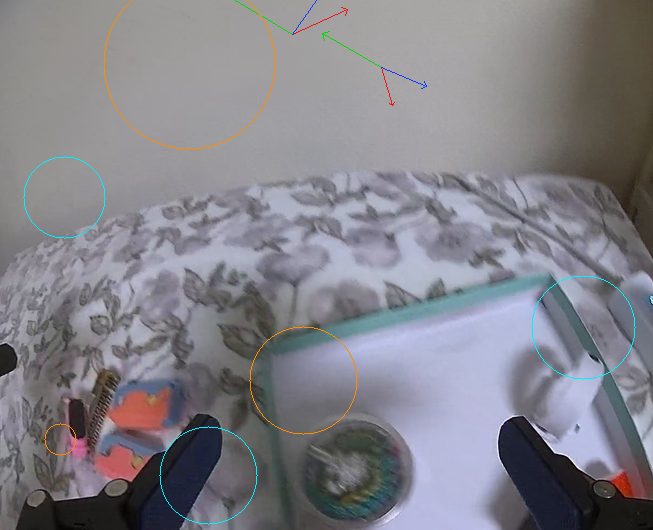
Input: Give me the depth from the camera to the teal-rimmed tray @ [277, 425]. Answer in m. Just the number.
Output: 0.200
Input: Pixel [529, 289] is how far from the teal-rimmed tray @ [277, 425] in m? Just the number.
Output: 0.217
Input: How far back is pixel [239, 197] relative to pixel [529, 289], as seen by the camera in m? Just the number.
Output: 0.200
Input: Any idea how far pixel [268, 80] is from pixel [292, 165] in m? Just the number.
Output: 0.119
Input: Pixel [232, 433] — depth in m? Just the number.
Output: 0.217
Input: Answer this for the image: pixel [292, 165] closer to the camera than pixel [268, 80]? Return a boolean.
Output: false
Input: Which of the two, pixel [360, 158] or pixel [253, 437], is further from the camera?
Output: pixel [360, 158]
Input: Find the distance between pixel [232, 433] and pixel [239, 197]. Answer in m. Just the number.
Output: 0.305
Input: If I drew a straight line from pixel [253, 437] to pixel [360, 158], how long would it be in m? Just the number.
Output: 0.336
